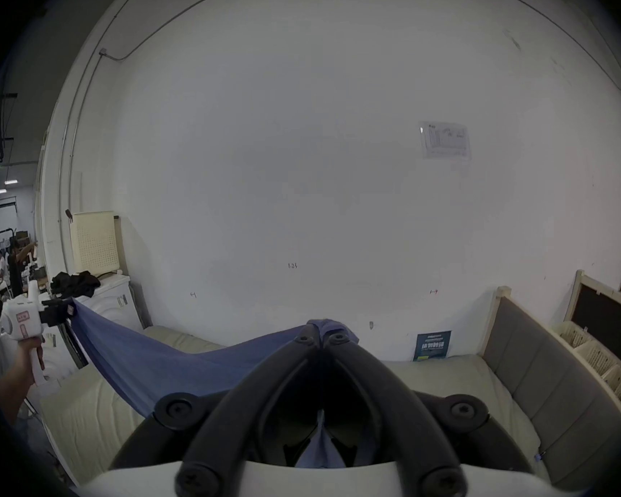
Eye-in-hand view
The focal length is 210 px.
The photo places the point at (179, 153) at a depth of 91.2 centimetres.
The distance between the lens and the point at (456, 367) is 65.6 centimetres.
The segment joining the point at (391, 214) and the point at (290, 192) has a length of 41.5 centimetres.
